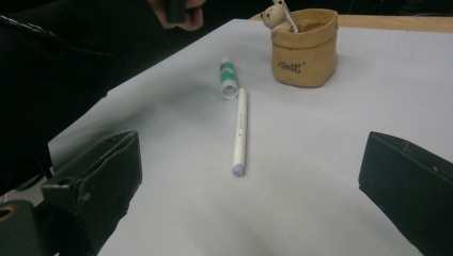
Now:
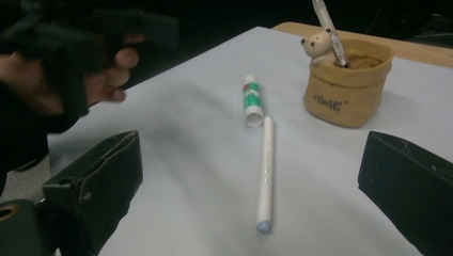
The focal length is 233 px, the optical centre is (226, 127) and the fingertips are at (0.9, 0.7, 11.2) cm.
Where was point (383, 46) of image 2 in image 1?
[330, 12]
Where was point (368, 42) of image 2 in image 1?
[318, 10]
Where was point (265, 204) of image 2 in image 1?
[239, 151]
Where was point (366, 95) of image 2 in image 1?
[320, 53]
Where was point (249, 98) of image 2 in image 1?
[224, 75]
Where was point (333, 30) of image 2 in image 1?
[284, 2]
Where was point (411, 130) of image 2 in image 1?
[367, 84]
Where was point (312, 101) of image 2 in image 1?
[278, 69]
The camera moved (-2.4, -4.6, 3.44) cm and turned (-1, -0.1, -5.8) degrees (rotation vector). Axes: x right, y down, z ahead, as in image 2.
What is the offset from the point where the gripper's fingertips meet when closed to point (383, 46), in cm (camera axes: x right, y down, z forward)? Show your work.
In image 1: (330, 12)
Lens distortion: small
Without the rotation = (330, 12) rotated by (1, 0.1, 5.8) degrees = (343, 18)
Parallax in x = 343 − 383 = -40 px
Pixels from centre = 343 − 226 = 117 px
Depth = (focal length × move right − pixels from centre × move ahead) ÷ parallax = (233 × (-2.4) − 117 × 3.44) ÷ (-40) = (-559.2 − 402.48) ÷ (-40) = -961.68 ÷ (-40) = 24.0 cm
Right of the camera ≈ 16.3 cm
Down from the camera ≈ -8.5 cm
Offset = (right, down, depth) − fingertips = (16.3, -8.5, 24.0) − (0.9, 0.7, 11.2) = (15.4, -9.2, 12.8) cm
Would closing now pinch that exact spot? no
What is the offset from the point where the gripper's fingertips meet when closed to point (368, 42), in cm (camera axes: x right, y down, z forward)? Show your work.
In image 1: (318, 10)
Lens distortion: small
Without the rotation = (318, 10) rotated by (1, 0.1, 5.8) degrees = (331, 15)
Parallax in x = 331 − 368 = -37 px
Pixels from centre = 331 − 226 = 105 px
Depth = (focal length × move right − pixels from centre × move ahead) ÷ parallax = (233 × (-2.4) − 105 × 3.44) ÷ (-37) = (-559.2 − 361.2) ÷ (-37) = -920.4 ÷ (-37) = 24.9 cm
Right of the camera ≈ 15.3 cm
Down from the camera ≈ -9.3 cm
Offset = (right, down, depth) − fingertips = (15.3, -9.3, 24.9) − (0.9, 0.7, 11.2) = (14.4, -10.0, 13.7) cm
Would closing now pinch that exact spot? no
